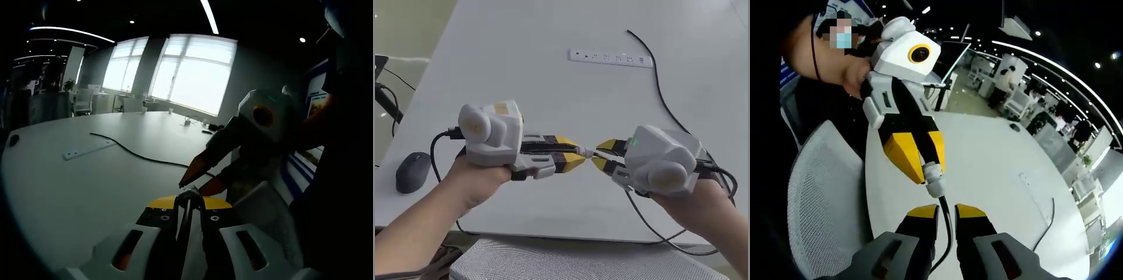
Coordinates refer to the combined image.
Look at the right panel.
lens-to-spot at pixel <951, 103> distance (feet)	8.3
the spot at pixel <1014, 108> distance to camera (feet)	7.8
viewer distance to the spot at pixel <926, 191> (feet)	1.0
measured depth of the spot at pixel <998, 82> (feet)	9.2
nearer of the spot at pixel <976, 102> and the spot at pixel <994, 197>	spot at pixel <994, 197>
